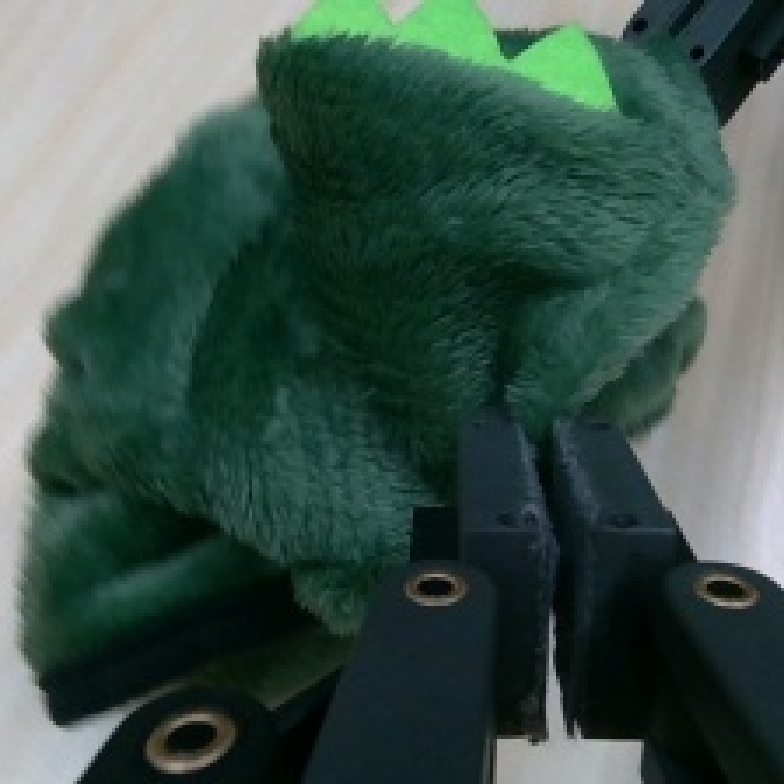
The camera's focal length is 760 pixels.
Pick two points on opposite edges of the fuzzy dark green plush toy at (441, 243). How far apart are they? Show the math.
Physical span: about 14.7 cm
Opposite edges: (28, 532), (692, 69)
Apparent span = sqrt((692 - 28)^2 + (532 - 69)^2) = 809 px
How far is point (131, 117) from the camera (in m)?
0.257
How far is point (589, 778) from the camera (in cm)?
15.3
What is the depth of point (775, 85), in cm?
29.3
